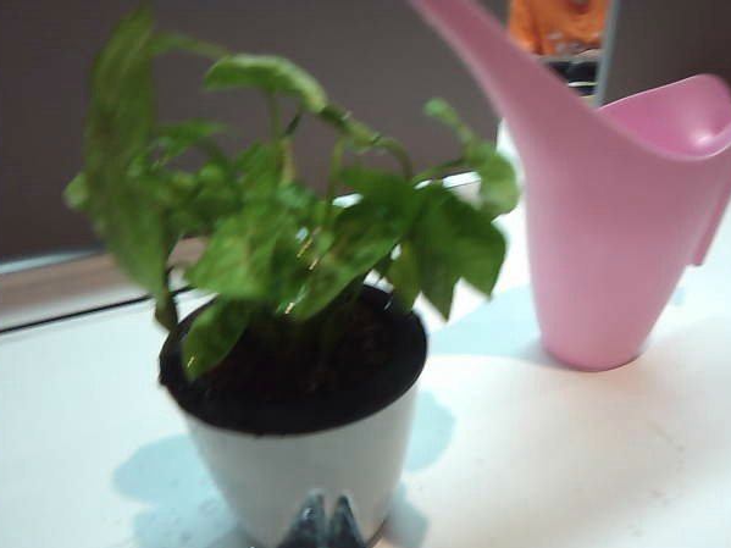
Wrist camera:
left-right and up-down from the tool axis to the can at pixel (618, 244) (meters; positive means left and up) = [-0.168, -0.076]
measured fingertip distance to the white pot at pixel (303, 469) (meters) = 0.157
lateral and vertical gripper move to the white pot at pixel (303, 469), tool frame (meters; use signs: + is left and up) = [0.027, -0.107]
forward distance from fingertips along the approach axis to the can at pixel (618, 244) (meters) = 0.289
